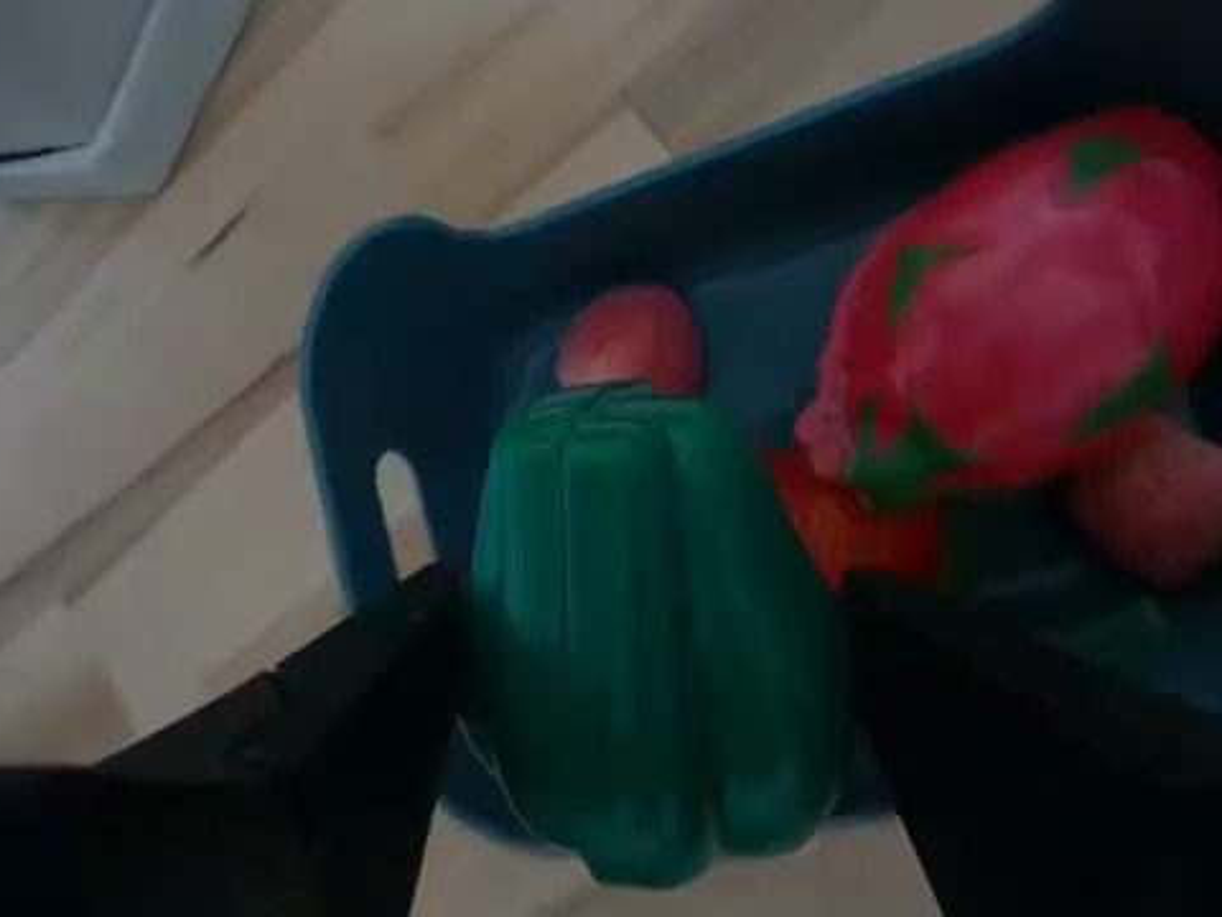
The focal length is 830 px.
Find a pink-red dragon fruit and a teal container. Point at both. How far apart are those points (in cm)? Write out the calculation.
Pink-red dragon fruit: pixel (1032, 294), depth ≈ 11.3 cm
Teal container: pixel (355, 332), depth ≈ 14.2 cm
Offset in the image plane ≈ 10.1 cm
Depth offset = 14.2 - 11.3 = 2.9 cm
Distance = √(offset in the image plane² + depth offset²) = √(10.1² + 2.9²) = 10.5 cm
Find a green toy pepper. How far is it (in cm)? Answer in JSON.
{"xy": [645, 548], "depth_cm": 8.4}
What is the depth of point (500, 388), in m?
0.179
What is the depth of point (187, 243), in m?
0.218
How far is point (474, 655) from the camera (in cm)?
9.5
